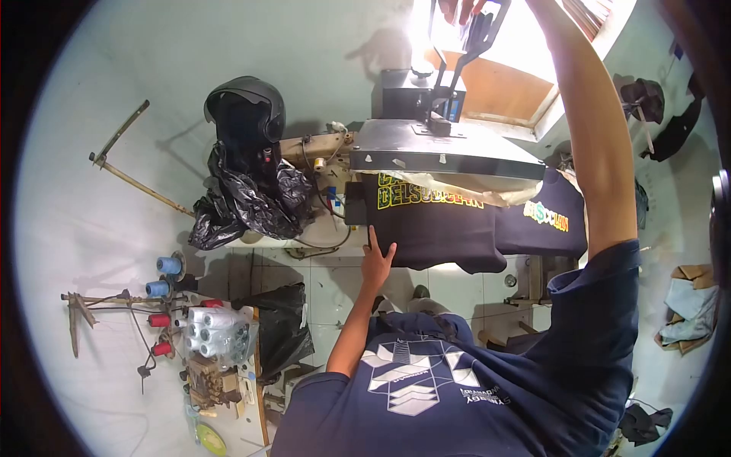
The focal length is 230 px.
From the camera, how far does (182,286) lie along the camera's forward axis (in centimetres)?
69.0

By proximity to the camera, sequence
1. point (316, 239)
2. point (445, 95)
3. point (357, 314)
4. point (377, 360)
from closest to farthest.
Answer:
1. point (377, 360)
2. point (445, 95)
3. point (357, 314)
4. point (316, 239)

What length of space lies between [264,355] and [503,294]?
5.249 feet

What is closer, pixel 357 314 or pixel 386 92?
pixel 357 314

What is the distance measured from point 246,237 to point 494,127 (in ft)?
3.863

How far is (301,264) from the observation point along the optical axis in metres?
1.611

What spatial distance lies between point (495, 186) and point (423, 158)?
0.158 m

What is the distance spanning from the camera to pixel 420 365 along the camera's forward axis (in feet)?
1.071

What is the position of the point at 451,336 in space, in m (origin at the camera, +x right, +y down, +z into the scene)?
(0.185, 0.254, 0.488)

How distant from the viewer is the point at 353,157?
37.9 cm

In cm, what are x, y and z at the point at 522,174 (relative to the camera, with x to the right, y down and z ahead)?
(28.4, -10.5, 37.0)

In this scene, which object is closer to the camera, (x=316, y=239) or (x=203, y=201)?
(x=203, y=201)

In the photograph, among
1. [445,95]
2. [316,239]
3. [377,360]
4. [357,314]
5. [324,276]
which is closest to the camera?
[377,360]

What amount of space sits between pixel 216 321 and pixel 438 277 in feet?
4.472

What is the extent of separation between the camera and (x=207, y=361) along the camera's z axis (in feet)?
2.020

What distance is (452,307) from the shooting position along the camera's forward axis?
1.512 m

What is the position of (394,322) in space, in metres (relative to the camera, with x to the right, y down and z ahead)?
(0.056, 0.243, 0.571)

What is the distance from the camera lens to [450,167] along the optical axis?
37.4cm

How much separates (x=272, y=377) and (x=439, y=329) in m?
0.810

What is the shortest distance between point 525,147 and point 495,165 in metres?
0.867

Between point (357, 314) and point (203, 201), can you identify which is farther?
point (203, 201)

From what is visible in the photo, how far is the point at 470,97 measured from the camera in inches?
38.84

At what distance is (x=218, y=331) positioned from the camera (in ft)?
1.954
